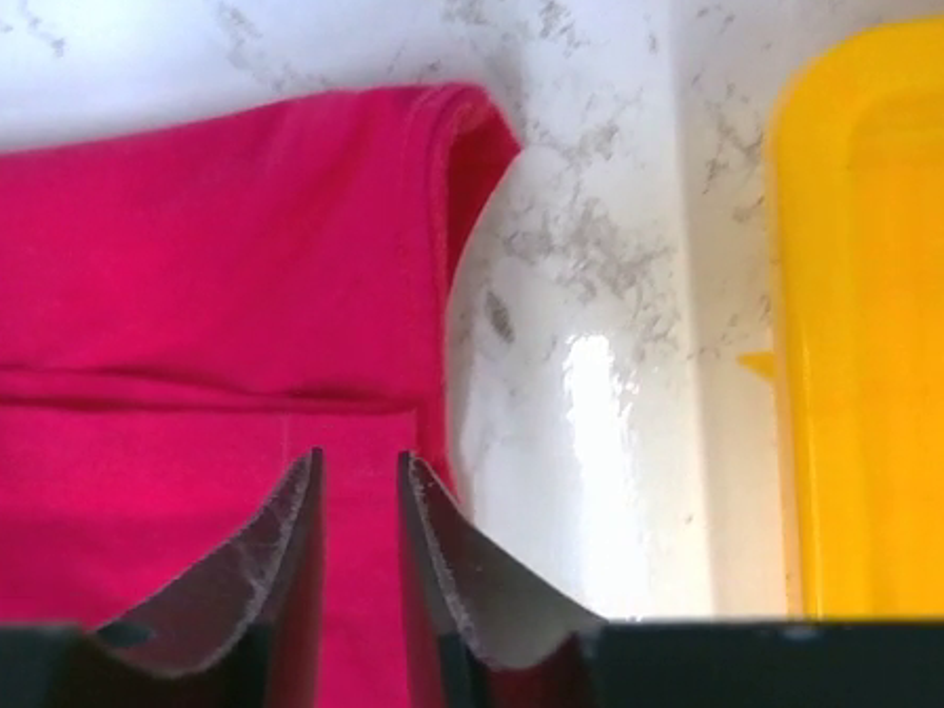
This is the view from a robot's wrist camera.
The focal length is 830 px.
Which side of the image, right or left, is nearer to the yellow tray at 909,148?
right

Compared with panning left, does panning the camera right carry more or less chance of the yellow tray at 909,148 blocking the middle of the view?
more

